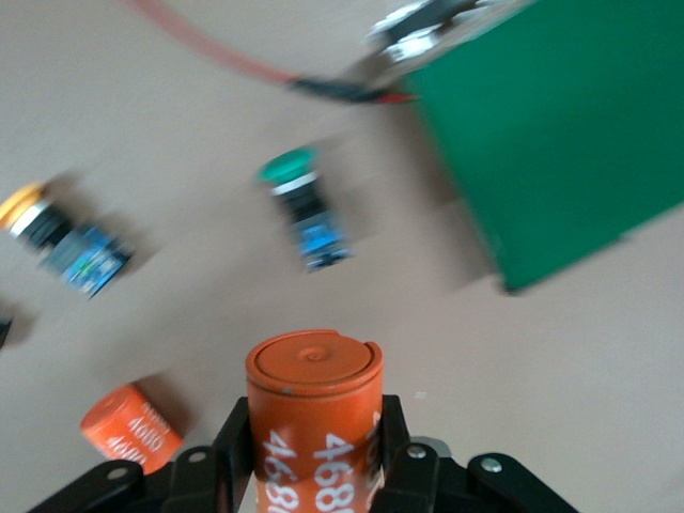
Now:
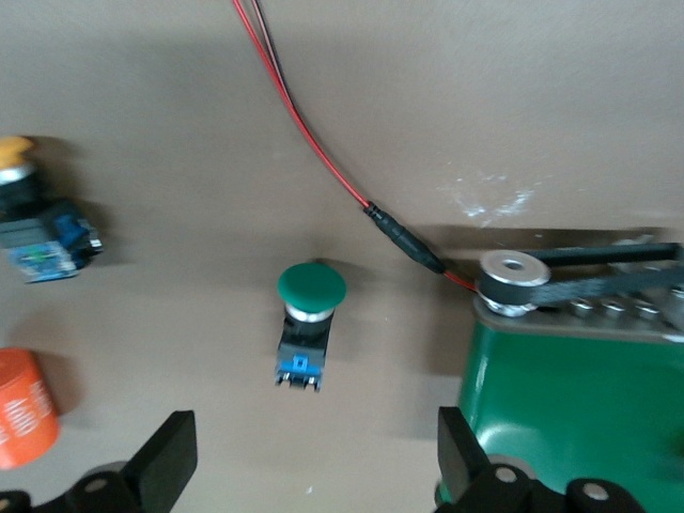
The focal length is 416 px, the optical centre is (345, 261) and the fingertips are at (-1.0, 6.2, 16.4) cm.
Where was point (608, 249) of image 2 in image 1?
out of view
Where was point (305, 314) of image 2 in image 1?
[290, 184]
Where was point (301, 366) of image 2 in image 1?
[321, 236]
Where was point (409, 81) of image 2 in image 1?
out of view
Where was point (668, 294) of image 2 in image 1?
out of view
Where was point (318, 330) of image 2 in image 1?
[314, 194]
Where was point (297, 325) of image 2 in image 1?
[294, 200]
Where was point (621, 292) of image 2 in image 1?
out of view
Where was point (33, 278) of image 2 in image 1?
[92, 290]
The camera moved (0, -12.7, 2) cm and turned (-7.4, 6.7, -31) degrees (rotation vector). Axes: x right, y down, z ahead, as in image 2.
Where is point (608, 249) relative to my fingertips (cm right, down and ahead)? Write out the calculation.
In image 1: out of view, so can't triangulate
Depth ≈ 20.1 cm
Right of the camera ≈ 12.9 cm
Down from the camera ≈ -0.6 cm
Offset = (right, down, depth) - fingertips = (12.9, -0.6, 20.1) - (-1.0, 6.2, 16.4) = (13.9, -6.8, 3.7) cm
Is that point where the fingertips would close? no
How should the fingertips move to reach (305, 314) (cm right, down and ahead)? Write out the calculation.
In image 1: (290, 184)
Lens distortion: small
Without the rotation = (290, 184) rotated by (7.4, -6.7, 31) degrees = (304, 96)
Parallax in y = 96 - 314 = -218 px
Pixels from centre = 96 - 261 = -165 px
Depth = (focal length * move down - pixels from centre * move ahead) / parallax = (416 * (-12.7) - (-165) * 2) / (-218) = (-5283.2 - (-330)) / (-218) = -4953.2 / (-218) = 22.7 cm
Right of the camera = (x - centre x) * depth / focal length = (305 - 345) * 22.7 / 416 = -2.2 cm
Down from the camera = (y - centre y) * depth / focal length = (314 - 261) * 22.7 / 416 = 2.9 cm
Offset = (right, down, depth) - fingertips = (-2.2, 2.9, 22.7) - (-1.0, 6.2, 16.4) = (-1.2, -3.3, 6.3) cm
Is that point where the fingertips would close? no
